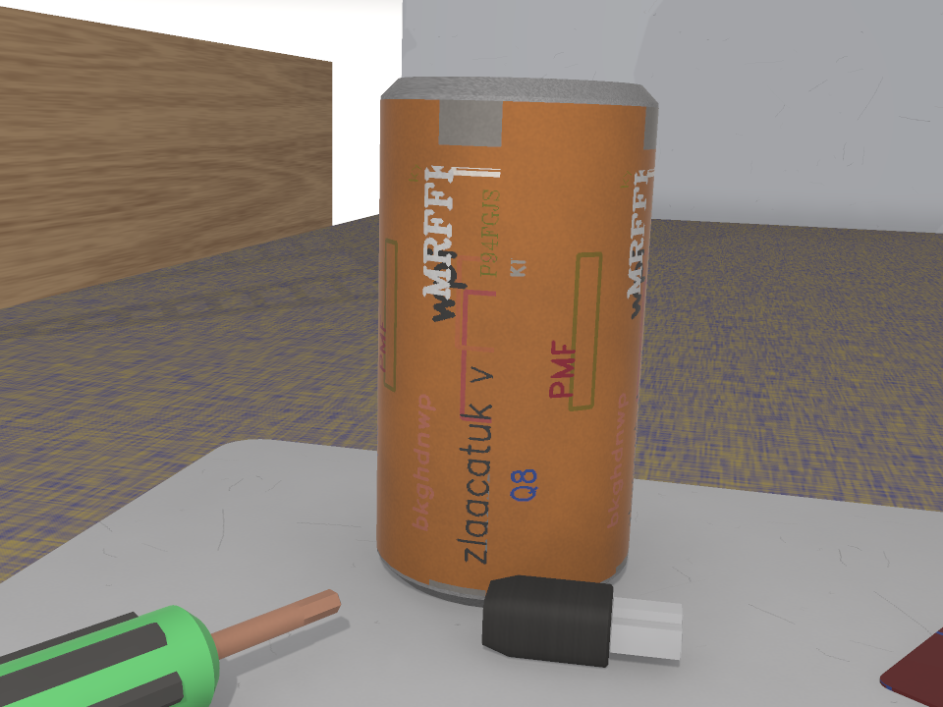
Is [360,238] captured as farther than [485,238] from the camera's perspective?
Yes

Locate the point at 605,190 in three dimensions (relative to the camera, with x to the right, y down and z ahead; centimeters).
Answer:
(2.9, -3.6, 22.2)

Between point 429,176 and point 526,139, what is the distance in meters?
0.023

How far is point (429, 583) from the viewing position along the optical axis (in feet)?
0.795

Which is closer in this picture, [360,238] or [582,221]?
[582,221]

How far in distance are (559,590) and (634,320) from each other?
0.064 meters

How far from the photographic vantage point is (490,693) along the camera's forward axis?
8.13 inches

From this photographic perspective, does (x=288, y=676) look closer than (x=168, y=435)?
Yes

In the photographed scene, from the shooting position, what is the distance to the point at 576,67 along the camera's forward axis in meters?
1.258

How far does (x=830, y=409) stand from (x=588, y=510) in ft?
0.736

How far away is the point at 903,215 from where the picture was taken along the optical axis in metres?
1.206

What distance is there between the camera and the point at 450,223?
22.2 centimetres

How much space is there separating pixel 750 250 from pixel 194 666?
862 millimetres

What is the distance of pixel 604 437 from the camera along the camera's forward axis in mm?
237

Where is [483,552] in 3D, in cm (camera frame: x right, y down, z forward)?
(0.3, 4.6, 23.5)

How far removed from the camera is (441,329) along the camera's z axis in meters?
0.228

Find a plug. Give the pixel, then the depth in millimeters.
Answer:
(576,622), 214 millimeters

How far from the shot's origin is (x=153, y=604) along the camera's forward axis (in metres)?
0.240
